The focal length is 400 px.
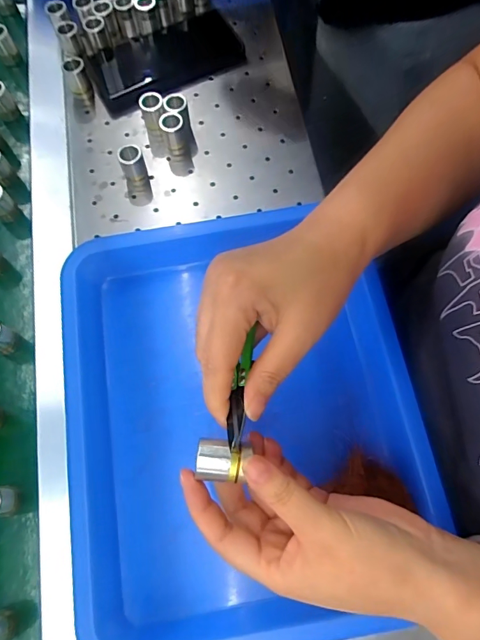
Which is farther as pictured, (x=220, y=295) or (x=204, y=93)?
(x=204, y=93)

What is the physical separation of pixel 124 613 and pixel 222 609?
67mm

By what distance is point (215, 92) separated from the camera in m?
0.466

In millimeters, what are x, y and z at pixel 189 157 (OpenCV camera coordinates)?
(-52, -166, 448)

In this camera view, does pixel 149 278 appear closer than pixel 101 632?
No

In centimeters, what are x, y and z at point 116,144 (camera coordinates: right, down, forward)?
(-12.8, -17.8, 44.4)

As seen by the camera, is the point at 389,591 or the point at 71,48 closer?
the point at 389,591

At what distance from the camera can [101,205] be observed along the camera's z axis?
0.412m

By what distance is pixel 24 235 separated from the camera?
439mm

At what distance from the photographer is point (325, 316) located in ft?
0.710

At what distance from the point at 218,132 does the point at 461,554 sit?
0.422 m

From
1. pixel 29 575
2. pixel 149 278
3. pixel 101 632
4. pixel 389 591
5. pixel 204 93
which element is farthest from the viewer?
pixel 204 93

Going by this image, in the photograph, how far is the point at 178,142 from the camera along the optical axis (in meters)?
0.421

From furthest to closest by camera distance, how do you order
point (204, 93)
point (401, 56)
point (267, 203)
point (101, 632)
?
point (401, 56) > point (204, 93) > point (267, 203) > point (101, 632)

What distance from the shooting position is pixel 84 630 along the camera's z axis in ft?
0.799

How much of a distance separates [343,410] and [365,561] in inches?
5.52

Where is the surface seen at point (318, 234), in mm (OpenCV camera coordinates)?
(44, -46, 233)

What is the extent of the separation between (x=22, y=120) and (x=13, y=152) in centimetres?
4.0

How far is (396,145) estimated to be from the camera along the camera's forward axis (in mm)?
282

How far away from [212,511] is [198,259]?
22.4cm

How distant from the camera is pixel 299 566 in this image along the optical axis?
0.623 ft

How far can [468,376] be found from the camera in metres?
0.233

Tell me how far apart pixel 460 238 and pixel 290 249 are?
0.363ft
